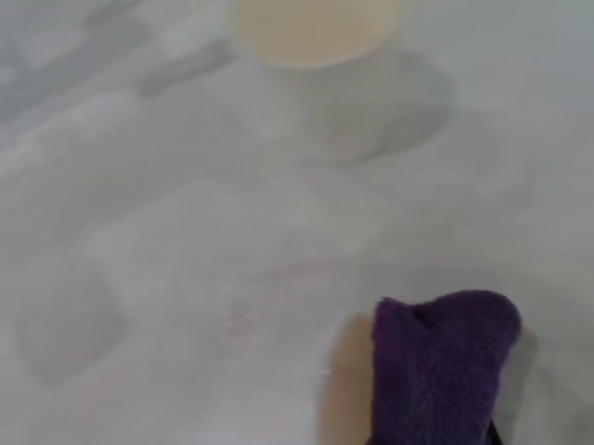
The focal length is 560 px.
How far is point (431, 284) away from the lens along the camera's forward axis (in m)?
0.235

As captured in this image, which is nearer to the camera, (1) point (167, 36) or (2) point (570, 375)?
(2) point (570, 375)

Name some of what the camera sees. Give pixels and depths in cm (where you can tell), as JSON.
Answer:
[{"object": "cup", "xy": [312, 29]}, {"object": "rag", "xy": [437, 367], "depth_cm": 18.6}, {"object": "stain", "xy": [345, 389], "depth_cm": 21.9}, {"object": "table", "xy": [139, 277], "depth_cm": 25.4}]

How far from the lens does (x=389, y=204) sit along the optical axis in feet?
0.839

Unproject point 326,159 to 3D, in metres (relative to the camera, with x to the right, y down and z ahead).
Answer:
(0.011, -0.031, 0.271)

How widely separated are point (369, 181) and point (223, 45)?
12.4 centimetres

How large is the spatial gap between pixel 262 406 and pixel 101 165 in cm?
15.0

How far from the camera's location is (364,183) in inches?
10.35

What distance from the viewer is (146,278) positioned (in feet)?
0.830

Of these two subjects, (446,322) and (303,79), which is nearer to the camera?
(446,322)

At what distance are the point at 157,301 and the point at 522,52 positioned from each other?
0.712 ft

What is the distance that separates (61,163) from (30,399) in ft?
0.392

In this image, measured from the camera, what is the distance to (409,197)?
0.256m

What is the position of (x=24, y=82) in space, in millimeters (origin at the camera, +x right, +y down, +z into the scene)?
(-159, -81, 324)

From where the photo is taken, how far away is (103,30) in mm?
337

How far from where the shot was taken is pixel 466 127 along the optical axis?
0.887 feet

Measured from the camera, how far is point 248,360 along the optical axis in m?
0.229
